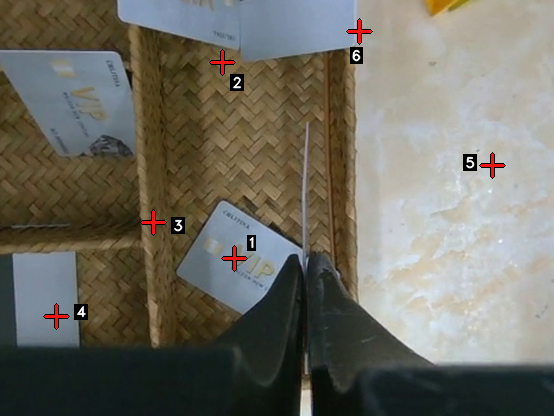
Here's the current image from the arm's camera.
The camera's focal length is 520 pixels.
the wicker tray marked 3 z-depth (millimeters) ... 256
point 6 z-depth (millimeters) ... 304
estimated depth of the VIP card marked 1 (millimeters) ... 313
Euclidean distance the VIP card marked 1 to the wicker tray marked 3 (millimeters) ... 70
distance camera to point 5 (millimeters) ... 317
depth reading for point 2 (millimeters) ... 300
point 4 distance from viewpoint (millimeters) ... 313
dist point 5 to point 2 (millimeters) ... 178
